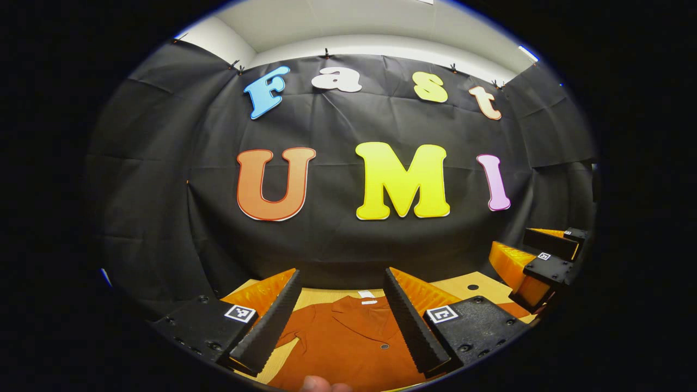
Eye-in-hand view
The light wooden table at pixel [463, 286] from the spot at [421, 130], distance?

The estimated distance from the spot at [421, 130] to the light wooden table at pixel [463, 286] is 78.6 cm.

The spot at [243, 308] from the spot at [294, 171], distance?

The estimated distance from the spot at [294, 171] to the spot at [243, 308] is 61.6 cm.

The spot at [396, 189] from the spot at [296, 249], distance?

The estimated distance from the spot at [296, 249] to the spot at [396, 189] is 44.6 cm.

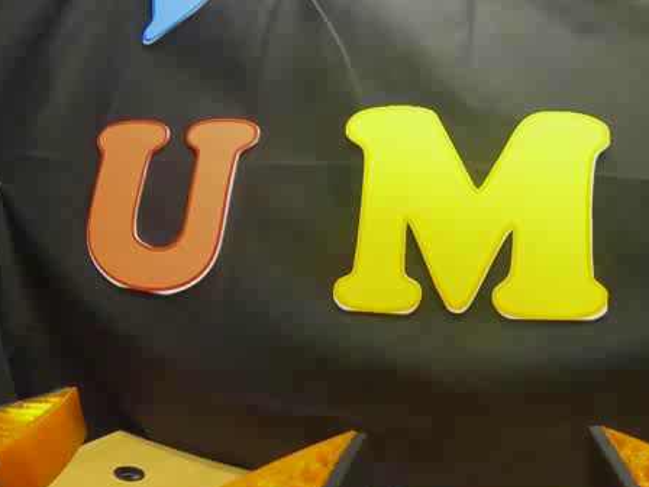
The spot at [147, 418] from the spot at [273, 190], distance?

The estimated distance from the spot at [273, 190] to the spot at [147, 418] is 53.6 cm.

The spot at [565, 305] from the spot at [525, 360], distance?

The estimated distance from the spot at [525, 360] to the spot at [565, 305] is 9.9 cm.

The spot at [436, 287] from the spot at [294, 39], distance?

The estimated distance from the spot at [294, 39] to the spot at [436, 287] is 49.8 cm.

